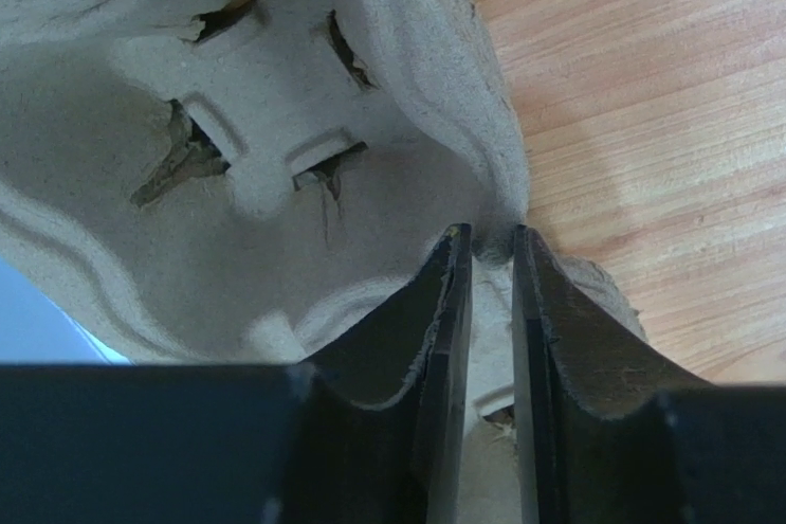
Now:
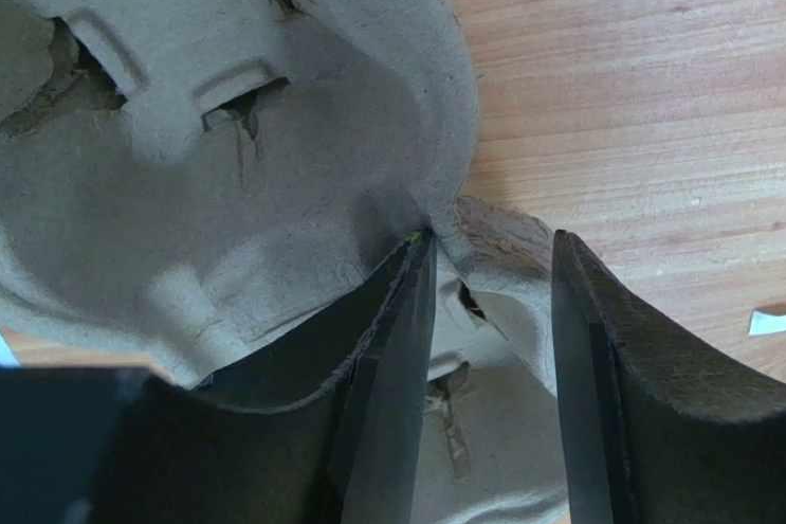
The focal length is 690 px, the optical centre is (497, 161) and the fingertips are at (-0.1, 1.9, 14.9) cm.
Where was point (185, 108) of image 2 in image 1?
[279, 170]
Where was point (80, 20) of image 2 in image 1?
[193, 102]
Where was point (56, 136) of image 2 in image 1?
[174, 202]
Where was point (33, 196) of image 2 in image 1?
[157, 255]
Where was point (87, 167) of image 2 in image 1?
[199, 226]
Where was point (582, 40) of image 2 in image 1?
[635, 9]
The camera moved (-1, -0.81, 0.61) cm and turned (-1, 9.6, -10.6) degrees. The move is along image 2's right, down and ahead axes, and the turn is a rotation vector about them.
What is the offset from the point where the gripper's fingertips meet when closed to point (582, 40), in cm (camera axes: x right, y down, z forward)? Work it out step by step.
Same point in image 1: (635, 9)
Lens distortion: small
Corrected for the turn = (635, 9) rotated by (1, -9.6, 10.6) degrees = (545, 17)
Parallax in x = 545 − 582 = -37 px
Pixels from centre = 545 − 497 = 48 px
Depth = (focal length × move right − pixels from centre × move ahead) ÷ parallax = (690 × (-1) − 48 × 0.61) ÷ (-37) = (-690 − 29.28) ÷ (-37) = -719.28 ÷ (-37) = 19.4 cm
Right of the camera = (x − centre x) × depth ÷ focal length = (582 − 497) × 19.4 ÷ 690 = 2.4 cm
Down from the camera = (y − centre y) × depth ÷ focal length = (40 − 161) × 19.4 ÷ 690 = -3.4 cm
Offset = (right, down, depth) − fingertips = (2.4, -3.4, 19.4) − (-0.1, 1.9, 14.9) = (2.5, -5.3, 4.5) cm
Between the fingers? no
